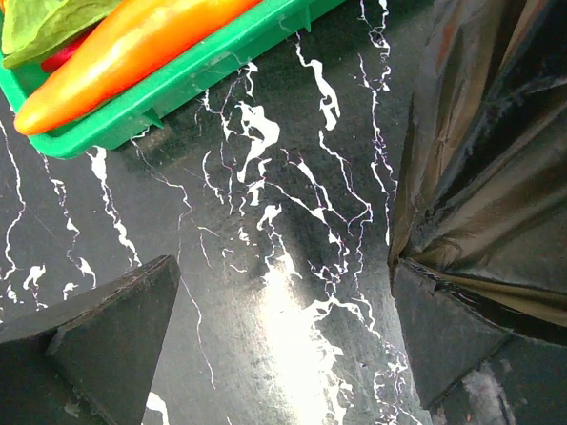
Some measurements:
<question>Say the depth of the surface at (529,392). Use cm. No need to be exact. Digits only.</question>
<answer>6</answer>
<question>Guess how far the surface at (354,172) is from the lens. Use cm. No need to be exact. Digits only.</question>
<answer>26</answer>
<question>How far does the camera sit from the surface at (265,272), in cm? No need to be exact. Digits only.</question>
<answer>27</answer>
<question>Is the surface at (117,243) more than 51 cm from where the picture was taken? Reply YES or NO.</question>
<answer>NO</answer>
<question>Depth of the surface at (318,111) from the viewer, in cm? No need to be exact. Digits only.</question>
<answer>27</answer>
